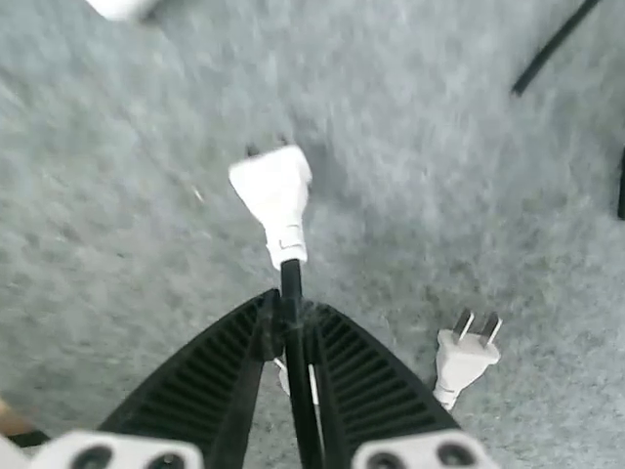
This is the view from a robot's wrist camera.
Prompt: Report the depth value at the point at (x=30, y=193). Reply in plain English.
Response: The distance between the lens and the point at (x=30, y=193) is 14.8 centimetres.

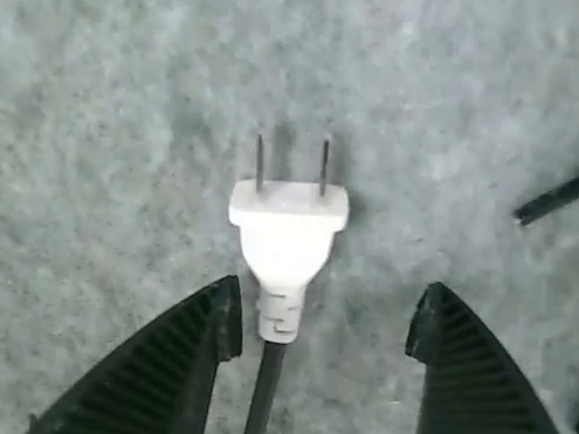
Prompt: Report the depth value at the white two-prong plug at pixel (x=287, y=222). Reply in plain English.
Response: The distance between the lens and the white two-prong plug at pixel (x=287, y=222) is 10.9 centimetres.

